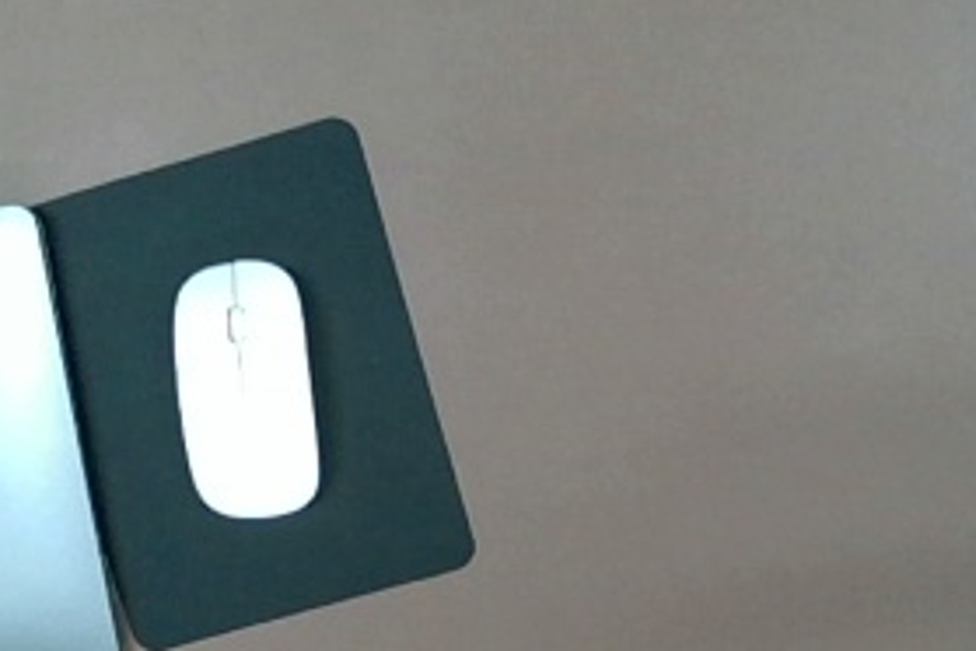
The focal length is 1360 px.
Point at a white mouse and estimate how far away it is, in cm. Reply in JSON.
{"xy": [239, 316], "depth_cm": 58.7}
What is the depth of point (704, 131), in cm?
59.5
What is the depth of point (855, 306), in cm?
60.5
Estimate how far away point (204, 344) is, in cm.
58.8
